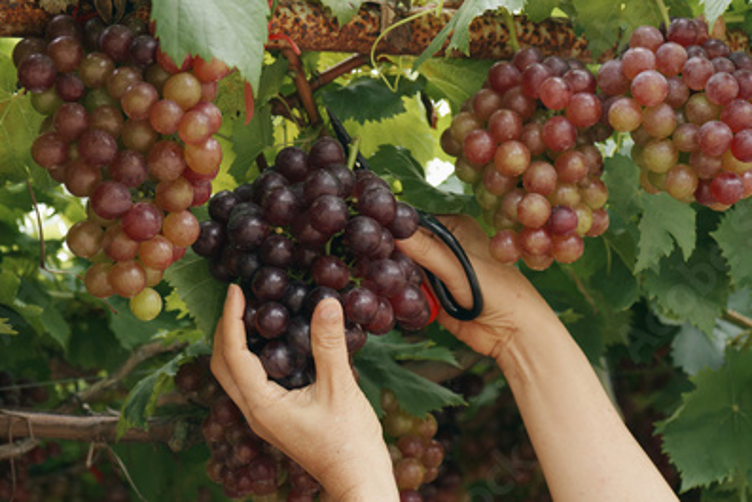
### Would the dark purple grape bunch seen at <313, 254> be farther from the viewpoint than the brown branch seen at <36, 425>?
no

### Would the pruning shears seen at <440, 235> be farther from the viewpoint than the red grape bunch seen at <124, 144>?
yes

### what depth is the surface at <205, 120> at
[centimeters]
About 96.6 cm from the camera.

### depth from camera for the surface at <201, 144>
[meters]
Looks like 0.977 m.

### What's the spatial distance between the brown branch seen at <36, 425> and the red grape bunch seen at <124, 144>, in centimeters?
I'd say 48.5 cm.

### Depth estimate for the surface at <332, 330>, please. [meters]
About 1.027 m from the camera.

